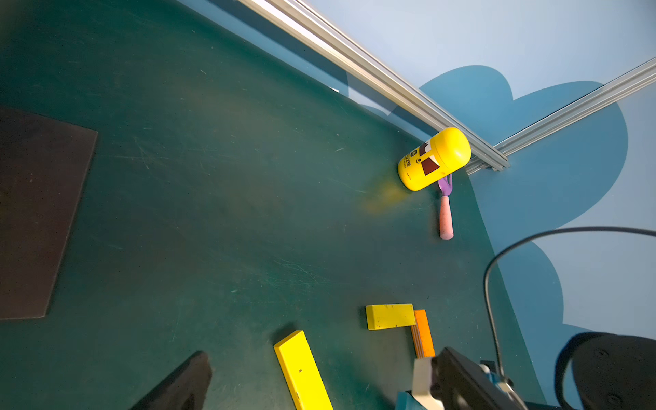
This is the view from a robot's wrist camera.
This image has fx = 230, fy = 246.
Prompt: If I want the jaws centered on the yellow block at (295,357) vertically in the wrist view, how far up or down do I go? Don't use digits.
Response: Twelve centimetres down.

Prompt: What lateral offset do the fingertips have to make up to be aligned with the yellow block at (295,357)? Don't use digits.
Response: Three centimetres to the left.

Prompt: Camera distance of the yellow block at (295,357)? Don't use digits.
Response: Twenty-two centimetres.

